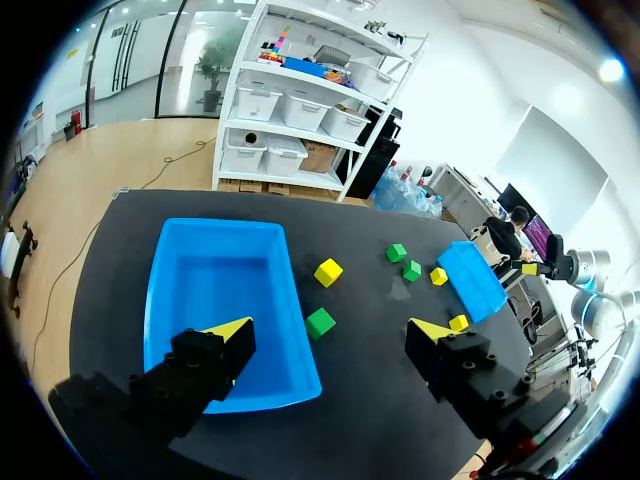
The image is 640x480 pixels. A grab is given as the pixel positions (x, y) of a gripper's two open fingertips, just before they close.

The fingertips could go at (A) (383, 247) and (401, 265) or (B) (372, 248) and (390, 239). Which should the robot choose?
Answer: A

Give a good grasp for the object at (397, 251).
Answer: [[388, 246], [397, 266]]

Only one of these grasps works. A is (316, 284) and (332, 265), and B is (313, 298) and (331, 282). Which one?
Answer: A

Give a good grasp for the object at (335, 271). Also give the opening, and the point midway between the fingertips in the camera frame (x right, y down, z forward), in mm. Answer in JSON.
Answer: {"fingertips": [[315, 265], [338, 286]], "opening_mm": 53, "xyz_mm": [-5, 53, 349]}

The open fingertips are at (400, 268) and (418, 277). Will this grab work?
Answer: Yes

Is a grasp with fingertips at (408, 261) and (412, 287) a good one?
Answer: Yes

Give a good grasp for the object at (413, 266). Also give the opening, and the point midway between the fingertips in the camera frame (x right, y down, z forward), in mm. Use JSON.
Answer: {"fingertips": [[399, 263], [420, 281]], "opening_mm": 65, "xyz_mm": [180, 63, 446]}

